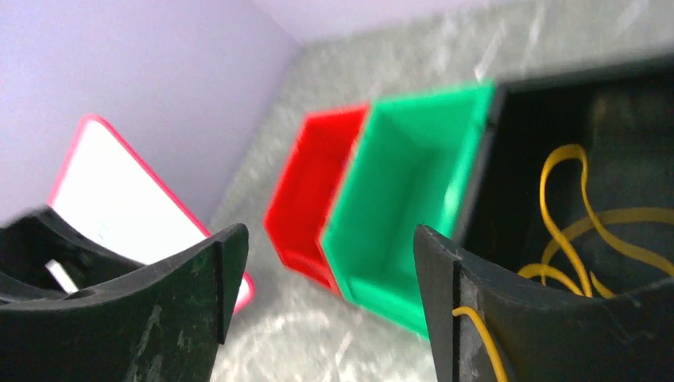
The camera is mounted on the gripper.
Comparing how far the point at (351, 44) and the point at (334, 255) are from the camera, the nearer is the point at (334, 255).
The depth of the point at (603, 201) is 9 in.
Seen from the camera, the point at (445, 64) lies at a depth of 16 in.
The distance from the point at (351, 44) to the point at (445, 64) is 10 in.
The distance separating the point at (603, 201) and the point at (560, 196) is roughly 1 in.
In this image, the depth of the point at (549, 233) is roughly 9 in.
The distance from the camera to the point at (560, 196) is 10 in.
